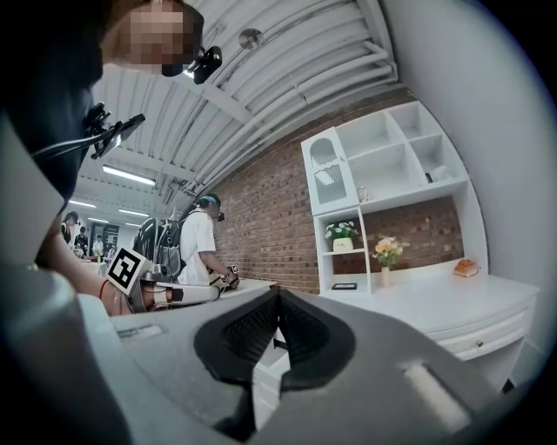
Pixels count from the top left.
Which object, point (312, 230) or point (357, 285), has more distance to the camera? Point (312, 230).
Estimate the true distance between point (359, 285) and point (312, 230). 0.613 metres.
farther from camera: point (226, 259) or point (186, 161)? Point (186, 161).
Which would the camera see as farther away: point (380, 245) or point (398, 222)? Point (398, 222).
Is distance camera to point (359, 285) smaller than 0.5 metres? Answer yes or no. No.
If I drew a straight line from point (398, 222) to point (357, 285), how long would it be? 0.540 metres.
